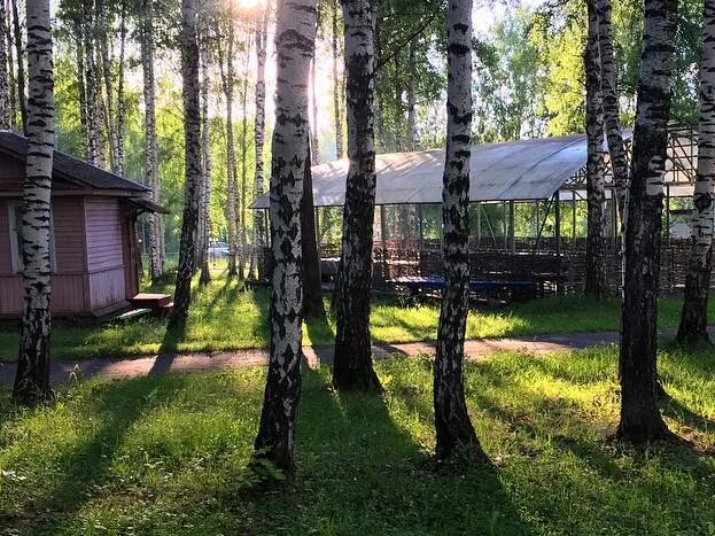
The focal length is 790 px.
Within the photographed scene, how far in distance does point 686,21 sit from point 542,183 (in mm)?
11065

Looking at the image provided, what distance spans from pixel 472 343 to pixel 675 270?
10.3 m

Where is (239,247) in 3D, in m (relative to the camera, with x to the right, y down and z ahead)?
(-4.96, -0.84, 34.95)

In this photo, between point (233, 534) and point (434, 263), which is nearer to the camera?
point (233, 534)

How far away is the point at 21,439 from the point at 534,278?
1413 cm

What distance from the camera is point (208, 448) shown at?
7165 mm

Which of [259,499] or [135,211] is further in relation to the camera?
[135,211]

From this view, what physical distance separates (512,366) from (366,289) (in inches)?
102

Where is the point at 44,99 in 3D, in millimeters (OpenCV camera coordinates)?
(-3460, -1864, 9535)

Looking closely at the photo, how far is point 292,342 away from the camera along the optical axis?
6.09 meters

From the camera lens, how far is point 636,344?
6.91 metres

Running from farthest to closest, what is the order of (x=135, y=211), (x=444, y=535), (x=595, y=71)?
1. (x=135, y=211)
2. (x=595, y=71)
3. (x=444, y=535)

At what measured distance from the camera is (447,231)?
658cm

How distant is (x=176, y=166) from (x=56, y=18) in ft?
96.9

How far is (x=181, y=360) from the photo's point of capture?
41.7 ft

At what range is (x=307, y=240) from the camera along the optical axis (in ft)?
50.4

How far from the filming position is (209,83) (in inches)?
1322

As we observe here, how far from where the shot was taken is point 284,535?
16.8 feet

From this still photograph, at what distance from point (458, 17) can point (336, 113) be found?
2823cm

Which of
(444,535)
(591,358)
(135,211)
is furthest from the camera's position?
(135,211)

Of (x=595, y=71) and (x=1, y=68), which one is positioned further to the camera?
(x=1, y=68)

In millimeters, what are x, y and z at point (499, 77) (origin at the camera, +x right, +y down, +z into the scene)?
(9490, -12595, 52808)

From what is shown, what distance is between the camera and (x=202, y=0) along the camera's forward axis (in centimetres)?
2267
